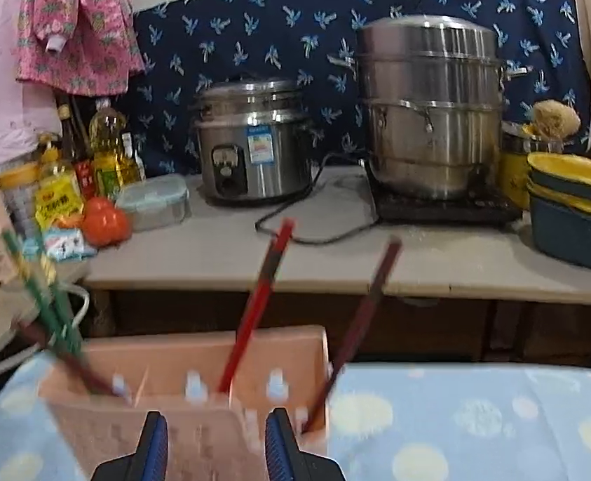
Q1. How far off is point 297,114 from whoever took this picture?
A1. roughly 35.0 inches

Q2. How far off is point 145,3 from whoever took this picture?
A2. roughly 43.7 inches

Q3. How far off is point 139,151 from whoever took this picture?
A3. roughly 49.0 inches

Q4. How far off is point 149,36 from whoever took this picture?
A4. roughly 41.9 inches

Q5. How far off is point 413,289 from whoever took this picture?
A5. roughly 22.9 inches

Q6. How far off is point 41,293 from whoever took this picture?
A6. roughly 10.3 inches

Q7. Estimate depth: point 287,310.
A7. roughly 28.6 inches

